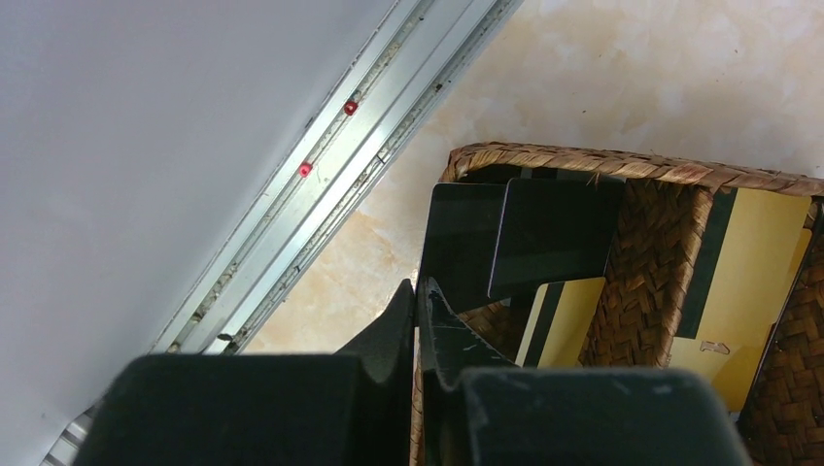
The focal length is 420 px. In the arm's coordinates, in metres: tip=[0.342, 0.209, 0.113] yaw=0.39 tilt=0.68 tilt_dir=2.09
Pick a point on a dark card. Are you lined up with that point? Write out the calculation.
Dark card: pixel (462, 242)
Where the gripper would land if lowered straight down: (423, 273)
Error right in the picture ≈ 0.015 m
Error up in the picture ≈ 0.010 m
Picture right, in the arm's axes = (cos(yaw), sin(yaw)) = (cos(0.39), sin(0.39)) = (0.925, 0.380)
Picture up, in the arm's axes = (-sin(yaw), cos(yaw)) = (-0.380, 0.925)
Move = error right * picture right + error up * picture up = 0.015 * (0.925, 0.380) + 0.010 * (-0.380, 0.925) = (0.010, 0.015) m
Target = tip + move = (0.342, 0.209) + (0.010, 0.015) = (0.352, 0.224) m
Distance to move = sqrt(0.010^2 + 0.015^2) = 0.018 m
Lined up (within 0.02 m)? 0.018 < 0.02, so yes
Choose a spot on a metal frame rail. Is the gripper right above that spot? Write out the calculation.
Metal frame rail: pixel (330, 184)
Where the gripper would land if lowered straight down: (423, 273)
Error right in the picture ≈ -0.073 m
Error up in the picture ≈ 0.024 m
Picture right, in the arm's axes = (cos(yaw), sin(yaw)) = (cos(0.39), sin(0.39)) = (0.925, 0.380)
Picture up, in the arm's axes = (-sin(yaw), cos(yaw)) = (-0.380, 0.925)
Move = error right * picture right + error up * picture up = -0.073 * (0.925, 0.380) + 0.024 * (-0.380, 0.925) = (-0.077, -0.006) m
Target = tip + move = (0.342, 0.209) + (-0.077, -0.006) = (0.265, 0.203) m
Distance to move = sqrt((-0.077)^2 + (-0.006)^2) = 0.077 m
Lined up (within 0.02 m)? 0.077 >= 0.02, so no
